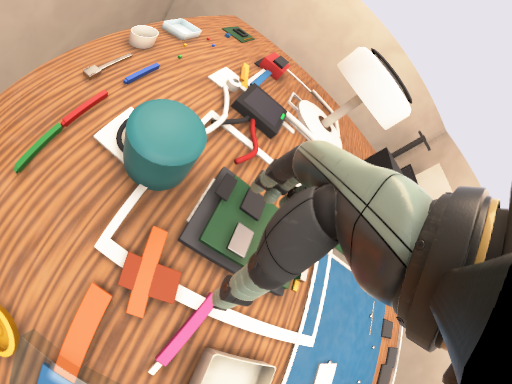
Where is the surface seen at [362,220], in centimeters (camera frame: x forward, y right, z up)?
(6.7, 4.0, -1.1)

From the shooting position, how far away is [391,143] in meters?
2.018

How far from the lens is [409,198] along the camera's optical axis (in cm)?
5.7

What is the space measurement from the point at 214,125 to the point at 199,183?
0.157 metres

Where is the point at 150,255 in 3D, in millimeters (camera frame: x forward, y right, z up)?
(291, -176, -106)

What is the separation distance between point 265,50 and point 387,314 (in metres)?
1.611

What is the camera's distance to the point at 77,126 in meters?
0.287

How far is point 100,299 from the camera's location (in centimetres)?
20.9

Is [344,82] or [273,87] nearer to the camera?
[273,87]

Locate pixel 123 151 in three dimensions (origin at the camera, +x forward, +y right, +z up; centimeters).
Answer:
(32.1, -25.4, 7.8)

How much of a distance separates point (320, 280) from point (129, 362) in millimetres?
508

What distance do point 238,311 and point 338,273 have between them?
37.6 centimetres

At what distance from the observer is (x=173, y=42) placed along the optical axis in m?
0.562

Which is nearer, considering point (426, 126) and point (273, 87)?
point (273, 87)

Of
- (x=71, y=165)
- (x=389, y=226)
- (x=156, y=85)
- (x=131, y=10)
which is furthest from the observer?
(x=131, y=10)

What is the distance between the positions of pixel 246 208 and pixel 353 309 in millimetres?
540

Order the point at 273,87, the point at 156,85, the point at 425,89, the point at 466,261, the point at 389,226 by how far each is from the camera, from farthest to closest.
1. the point at 425,89
2. the point at 273,87
3. the point at 156,85
4. the point at 389,226
5. the point at 466,261

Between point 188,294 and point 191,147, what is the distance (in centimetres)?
25.6

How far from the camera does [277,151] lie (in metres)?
0.635

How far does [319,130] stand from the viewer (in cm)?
82.9

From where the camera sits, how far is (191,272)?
338 millimetres

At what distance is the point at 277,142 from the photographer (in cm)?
65.6

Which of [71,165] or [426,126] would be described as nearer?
[71,165]
